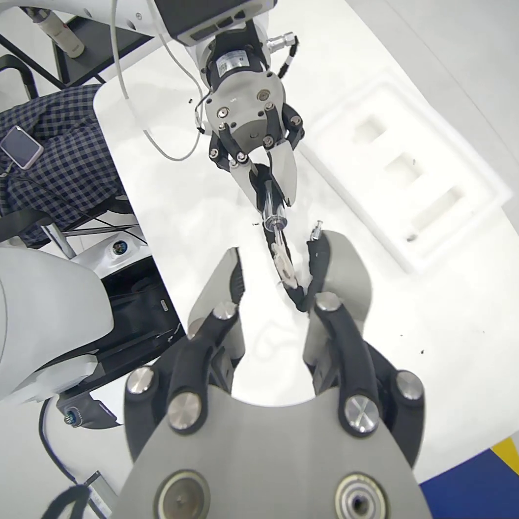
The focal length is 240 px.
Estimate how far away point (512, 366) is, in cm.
36.5
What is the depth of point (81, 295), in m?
0.390
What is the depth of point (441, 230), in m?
0.371
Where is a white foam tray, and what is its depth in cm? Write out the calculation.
Pixel: (410, 177)
Edge pixels: (341, 98), (465, 239)
Size in pixels = sqrt((465 - 341)**2 + (239 - 98)**2) = 188 px
True size ~ 32.5 cm
Distance from the camera = focal length * true size / size in pixels = 240 * 32.5 / 188 = 41.5 cm
